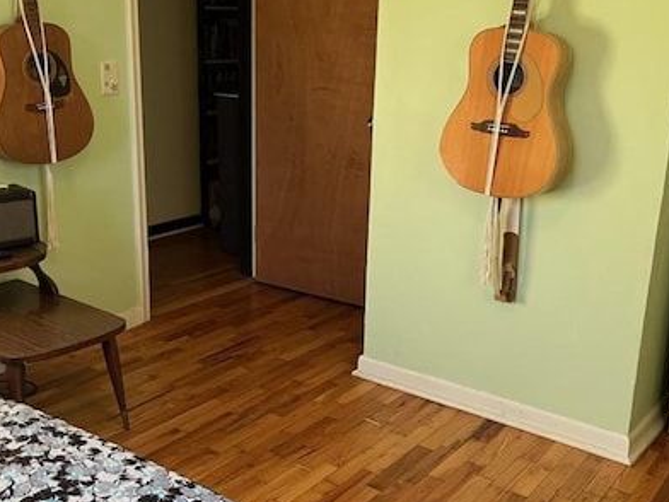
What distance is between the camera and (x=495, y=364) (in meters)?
2.75

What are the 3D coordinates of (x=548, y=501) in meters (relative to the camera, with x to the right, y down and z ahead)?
(0.60, 0.71, 2.33)

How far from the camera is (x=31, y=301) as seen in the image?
8.79ft

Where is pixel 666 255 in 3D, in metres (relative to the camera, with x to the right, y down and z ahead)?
(1.01, 0.01, 2.52)

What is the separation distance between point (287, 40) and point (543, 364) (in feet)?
6.24

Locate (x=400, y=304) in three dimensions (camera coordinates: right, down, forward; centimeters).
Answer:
(23, 19, 293)

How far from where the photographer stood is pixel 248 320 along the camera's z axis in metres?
3.62

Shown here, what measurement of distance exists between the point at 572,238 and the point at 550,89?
47 centimetres

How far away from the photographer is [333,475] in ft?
7.92

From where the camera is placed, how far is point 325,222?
3.80 m

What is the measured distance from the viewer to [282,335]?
11.3ft

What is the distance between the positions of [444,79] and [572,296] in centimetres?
79

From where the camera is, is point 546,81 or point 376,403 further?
point 376,403

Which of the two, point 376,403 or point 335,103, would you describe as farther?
point 335,103

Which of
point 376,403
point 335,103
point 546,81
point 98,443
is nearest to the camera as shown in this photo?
point 98,443

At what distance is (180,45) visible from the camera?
4788 mm

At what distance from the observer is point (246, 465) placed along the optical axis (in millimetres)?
2446

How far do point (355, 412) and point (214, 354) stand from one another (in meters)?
0.72

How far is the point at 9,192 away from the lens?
101 inches

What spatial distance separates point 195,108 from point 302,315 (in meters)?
1.87

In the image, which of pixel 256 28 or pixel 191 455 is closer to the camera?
pixel 191 455

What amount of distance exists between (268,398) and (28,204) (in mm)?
1056

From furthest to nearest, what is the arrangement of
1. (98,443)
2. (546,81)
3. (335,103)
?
(335,103) → (546,81) → (98,443)
